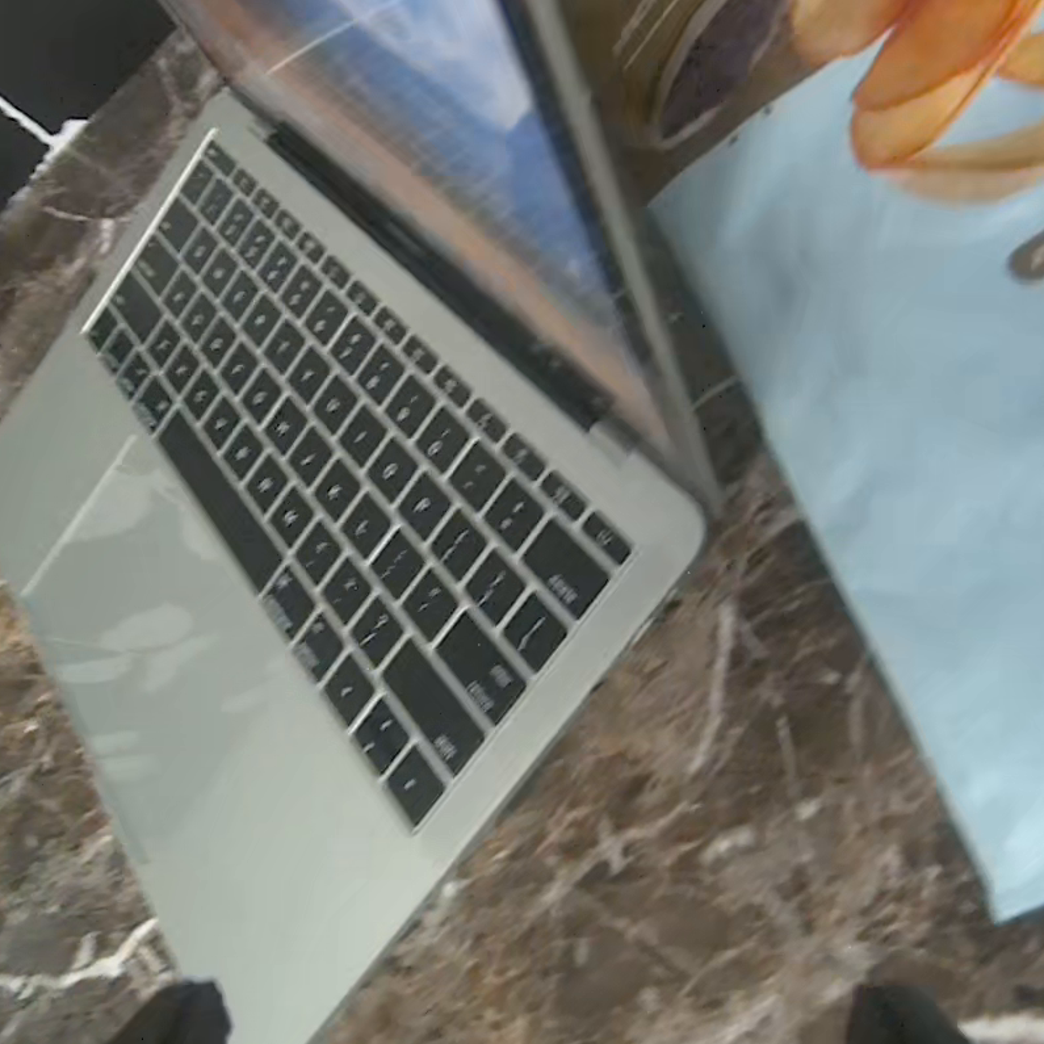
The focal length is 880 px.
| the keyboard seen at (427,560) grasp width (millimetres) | 101 |
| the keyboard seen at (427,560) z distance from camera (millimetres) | 280 |
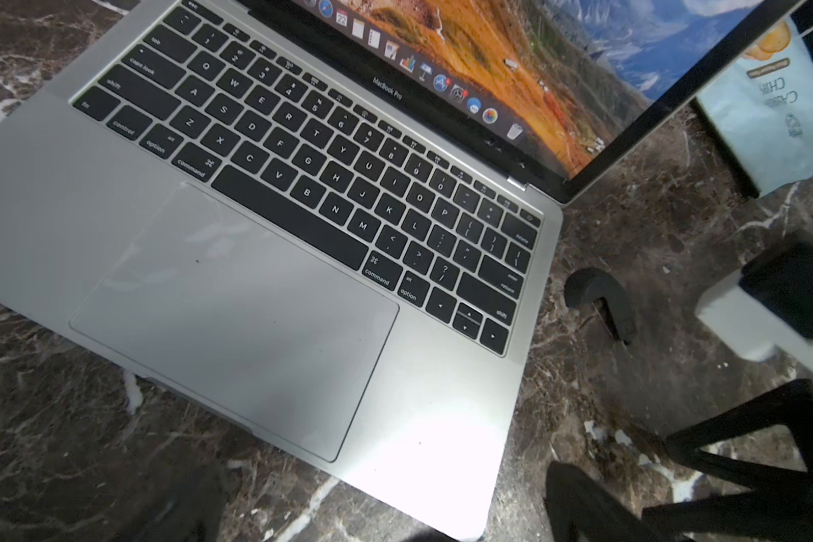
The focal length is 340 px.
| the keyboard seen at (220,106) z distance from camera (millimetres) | 205 |
